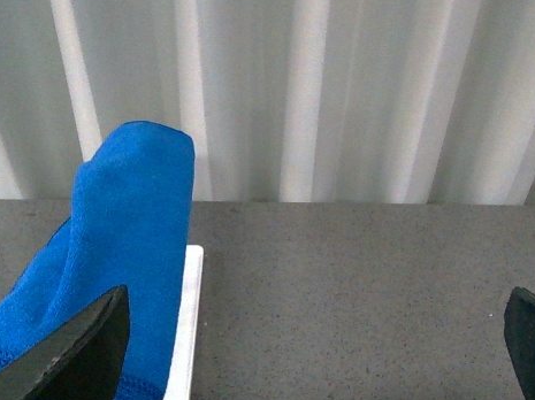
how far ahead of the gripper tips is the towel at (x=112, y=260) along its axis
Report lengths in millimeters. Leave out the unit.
174
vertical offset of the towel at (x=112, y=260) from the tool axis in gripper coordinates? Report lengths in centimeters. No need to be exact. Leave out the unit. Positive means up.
-12
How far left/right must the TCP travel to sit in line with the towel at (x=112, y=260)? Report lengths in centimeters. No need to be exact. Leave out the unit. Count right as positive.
-12
